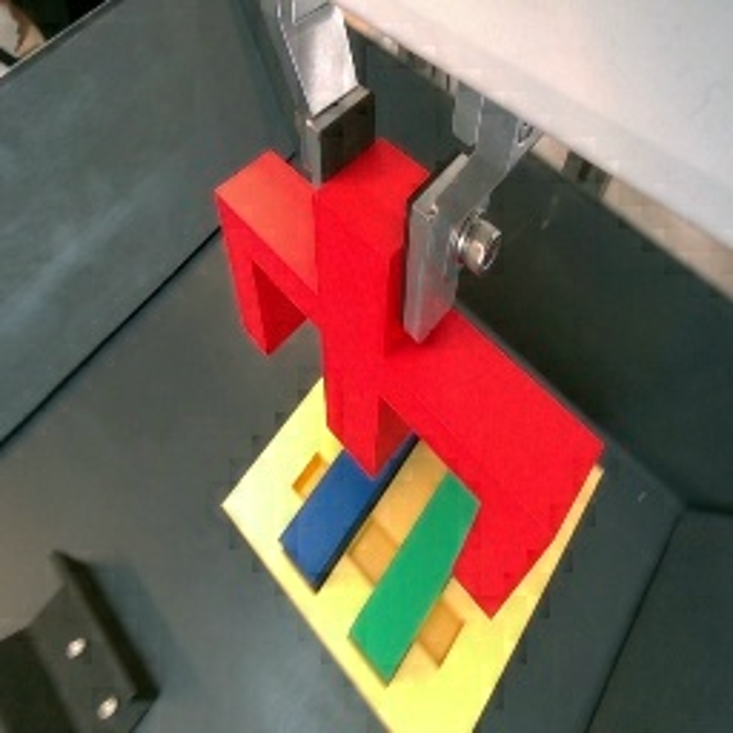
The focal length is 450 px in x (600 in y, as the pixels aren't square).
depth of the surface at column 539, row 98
about 2.7 inches
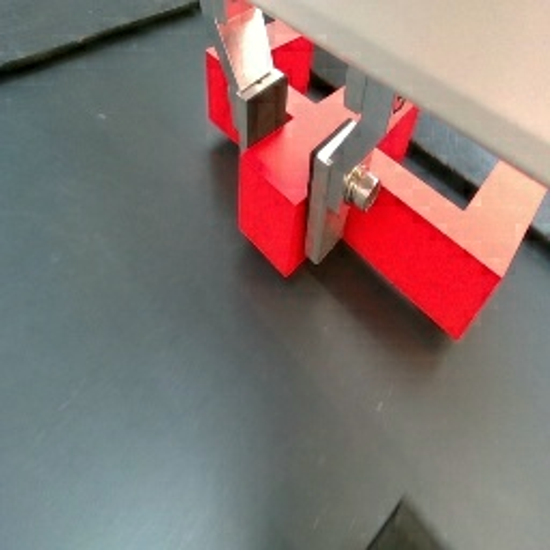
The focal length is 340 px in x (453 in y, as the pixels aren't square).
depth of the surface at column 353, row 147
about 4.5 inches
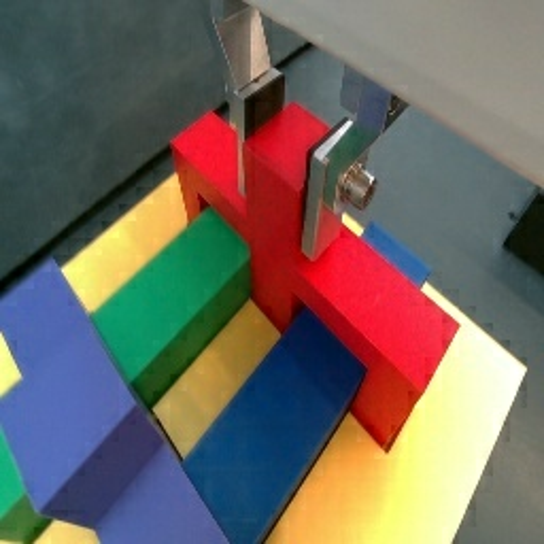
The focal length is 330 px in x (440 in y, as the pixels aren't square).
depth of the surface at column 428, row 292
about 7.8 inches
